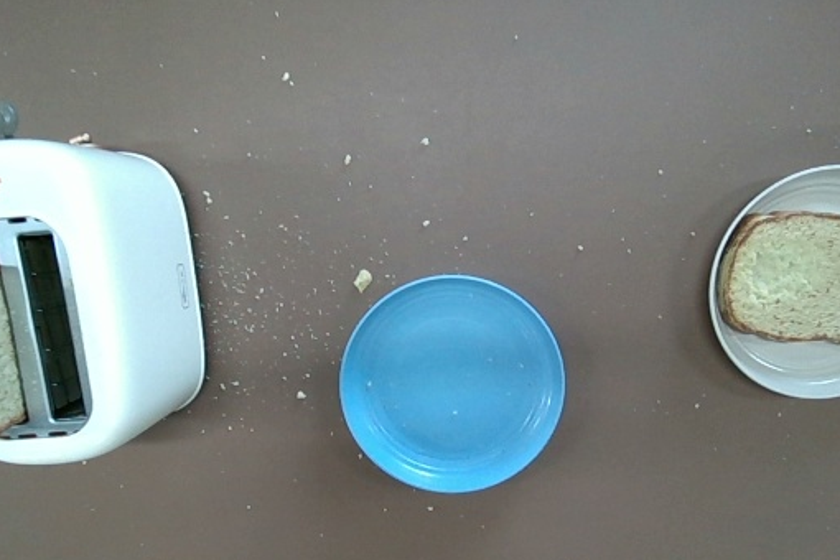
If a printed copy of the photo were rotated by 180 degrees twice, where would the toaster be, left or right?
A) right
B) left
B) left
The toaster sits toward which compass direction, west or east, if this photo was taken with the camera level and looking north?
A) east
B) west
B) west
